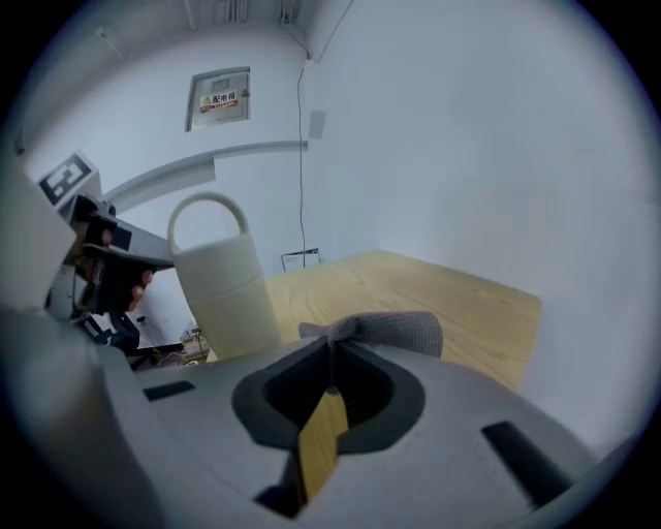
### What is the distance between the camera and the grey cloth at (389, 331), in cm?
around 9.5 cm

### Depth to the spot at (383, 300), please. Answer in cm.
around 30.8 cm

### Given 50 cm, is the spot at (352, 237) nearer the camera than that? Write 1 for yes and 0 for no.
0

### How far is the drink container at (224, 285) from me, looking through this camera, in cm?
around 8.0 cm

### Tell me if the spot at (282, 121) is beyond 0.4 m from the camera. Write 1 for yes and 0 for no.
1

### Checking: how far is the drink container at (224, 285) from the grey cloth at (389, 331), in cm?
around 10.7 cm

